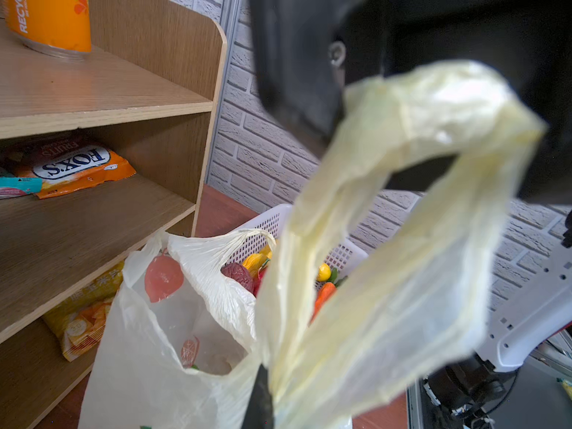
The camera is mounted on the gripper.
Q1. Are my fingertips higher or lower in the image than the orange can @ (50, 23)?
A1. lower

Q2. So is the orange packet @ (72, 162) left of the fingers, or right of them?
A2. left

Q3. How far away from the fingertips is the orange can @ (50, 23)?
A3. approx. 341 mm

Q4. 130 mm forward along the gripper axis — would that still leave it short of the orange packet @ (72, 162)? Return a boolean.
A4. true

